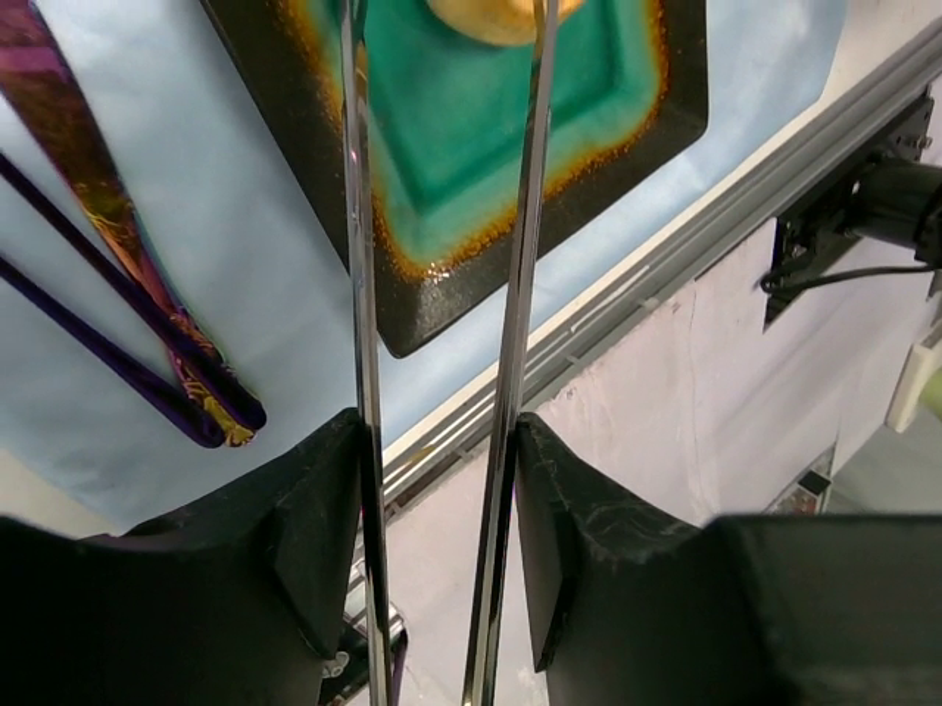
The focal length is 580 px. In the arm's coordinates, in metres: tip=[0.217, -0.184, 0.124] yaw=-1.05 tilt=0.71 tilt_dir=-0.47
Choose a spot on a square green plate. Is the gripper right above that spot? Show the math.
Square green plate: at (629, 87)
Going straight down, the gripper lands at: (283, 287)
Gap right in the image ≈ 0.174 m
Gap up in the image ≈ 0.065 m
Image right, in the arm's axes = (cos(yaw), sin(yaw)) = (cos(-1.05), sin(-1.05)) = (0.498, -0.867)
Image up, in the arm's axes = (-sin(yaw), cos(yaw)) = (0.867, 0.498)
Move = gap right × image right + gap up × image up = 0.174 × (0.498, -0.867) + 0.065 × (0.867, 0.498) = (0.143, -0.118) m
Target = tip + move = (0.217, -0.184) + (0.143, -0.118) = (0.360, -0.302) m
Length of the move = √(0.143² + (-0.118)²) = 0.185 m
Lined up (within 0.02 m)? 0.185 ≥ 0.02, so no
